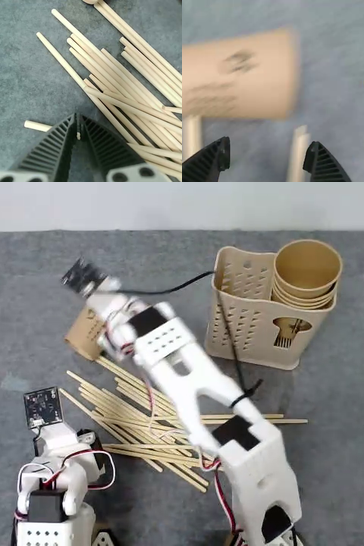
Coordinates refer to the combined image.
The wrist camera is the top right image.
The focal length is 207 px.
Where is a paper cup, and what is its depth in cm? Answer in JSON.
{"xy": [230, 73], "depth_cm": 14.2}
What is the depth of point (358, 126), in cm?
21.9
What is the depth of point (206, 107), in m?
0.156
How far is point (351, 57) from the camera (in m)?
0.224
